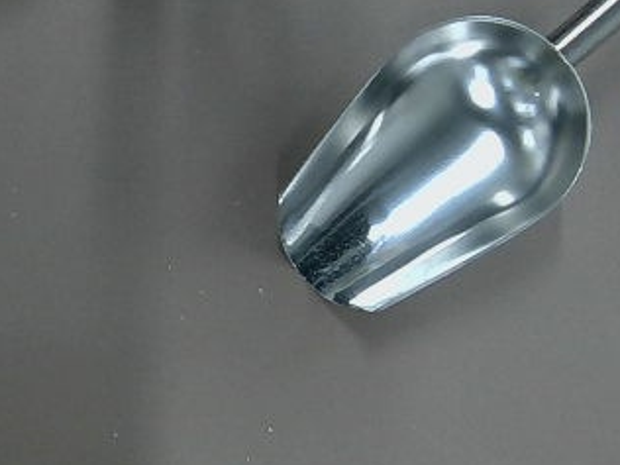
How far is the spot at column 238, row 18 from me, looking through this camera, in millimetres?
442 mm.
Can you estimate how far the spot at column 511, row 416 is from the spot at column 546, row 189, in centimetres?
My estimate is 10.5 cm.
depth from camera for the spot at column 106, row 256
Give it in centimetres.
Its depth is about 42.1 cm.
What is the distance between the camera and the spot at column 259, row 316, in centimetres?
The depth is 42.3 cm.
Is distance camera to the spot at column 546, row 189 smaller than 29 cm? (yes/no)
No.
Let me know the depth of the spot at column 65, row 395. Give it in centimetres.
The depth is 41.1 cm.
